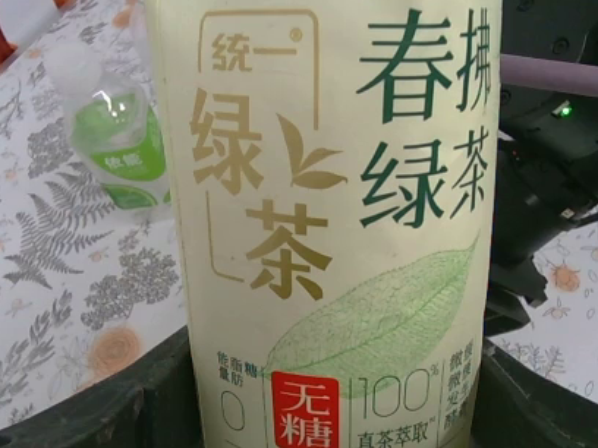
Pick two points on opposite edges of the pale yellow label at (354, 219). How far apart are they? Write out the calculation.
Physical span: about 5.2 cm
Opposite edges: (179, 224), (490, 216)
Apparent span = sqrt((490 - 179)^2 + (224 - 216)^2) = 311 px
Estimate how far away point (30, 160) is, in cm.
54.8
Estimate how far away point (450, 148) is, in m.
0.09
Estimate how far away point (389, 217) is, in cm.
8.5
